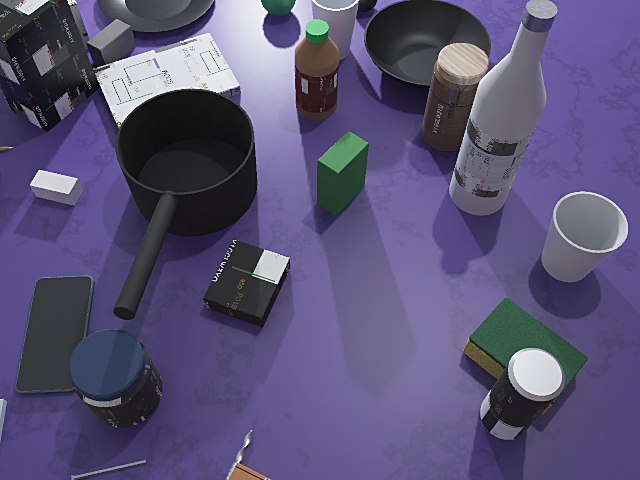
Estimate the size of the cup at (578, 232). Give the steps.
Actual size ≈ 10.8 cm
Edge pixels: (543, 263), (613, 202)
Size in pixels = √((613 − 543)² + (263 − 202)²) = 93 px
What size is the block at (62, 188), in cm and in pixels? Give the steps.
Actual size ≈ 6.3 cm
Edge pixels: (32, 181), (81, 193)
Size in pixels = √((81 − 32)² + (193 − 181)²) = 50 px
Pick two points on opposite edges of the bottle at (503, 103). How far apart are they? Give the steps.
Actual size ≈ 7.3 cm
Edge pixels: (476, 93), (538, 118)
Size in pixels = √((538 − 476)² + (118 − 93)²) = 67 px
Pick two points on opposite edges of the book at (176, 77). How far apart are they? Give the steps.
Actual size ≈ 18.4 cm
Edge pixels: (106, 99), (226, 62)
Size in pixels = √((226 − 106)² + (99 − 62)²) = 126 px
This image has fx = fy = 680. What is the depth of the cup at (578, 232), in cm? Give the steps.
Depth = focal length × actual size / size in pixels = 680 × 10.8 / 93 = 79.0 cm
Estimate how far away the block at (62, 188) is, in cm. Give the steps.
Depth = focal length × actual size / size in pixels = 680 × 6.3 / 50 = 85.7 cm
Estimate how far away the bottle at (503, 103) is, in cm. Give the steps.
Depth = focal length × actual size / size in pixels = 680 × 7.3 / 67 = 74.1 cm
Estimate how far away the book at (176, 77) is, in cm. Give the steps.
Depth = focal length × actual size / size in pixels = 680 × 18.4 / 126 = 99.3 cm
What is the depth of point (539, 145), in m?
0.957
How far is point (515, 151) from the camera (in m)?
0.785
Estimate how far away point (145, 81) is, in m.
0.995
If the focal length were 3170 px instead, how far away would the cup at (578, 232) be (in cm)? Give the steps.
Depth = focal length × actual size / size in pixels = 3170 × 10.8 / 93 = 368.1 cm
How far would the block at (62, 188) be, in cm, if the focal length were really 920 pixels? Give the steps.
Depth = focal length × actual size / size in pixels = 920 × 6.3 / 50 = 115.9 cm
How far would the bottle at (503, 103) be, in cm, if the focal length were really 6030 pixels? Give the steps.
Depth = focal length × actual size / size in pixels = 6030 × 7.3 / 67 = 657.0 cm
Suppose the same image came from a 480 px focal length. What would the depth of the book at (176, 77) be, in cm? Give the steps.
Depth = focal length × actual size / size in pixels = 480 × 18.4 / 126 = 70.1 cm
